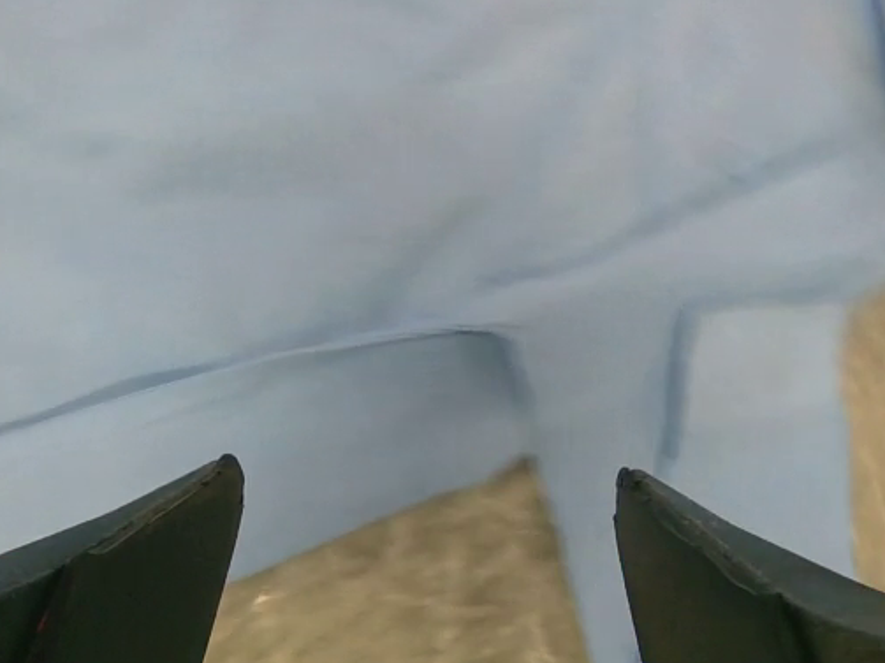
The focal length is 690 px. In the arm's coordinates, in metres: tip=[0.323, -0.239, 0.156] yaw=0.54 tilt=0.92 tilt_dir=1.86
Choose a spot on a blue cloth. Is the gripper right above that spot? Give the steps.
Blue cloth: pixel (379, 236)
Spot straight below the gripper: (335, 441)
Gap right in the image ≈ 0.016 m
Gap up in the image ≈ 0.084 m
Image right, in the arm's axes = (cos(yaw), sin(yaw)) = (cos(0.54), sin(0.54)) = (0.858, 0.514)
Image up, in the arm's axes = (-sin(yaw), cos(yaw)) = (-0.514, 0.858)
Move = gap right × image right + gap up × image up = 0.016 × (0.858, 0.514) + 0.084 × (-0.514, 0.858) = (-0.029, 0.080) m
Goal = tip + move = (0.323, -0.239) + (-0.029, 0.080) = (0.294, -0.159) m
Length of the move = √((-0.029)² + 0.080²) = 0.085 m
Lined up (within 0.02 m)? 0.085 ≥ 0.02, so no
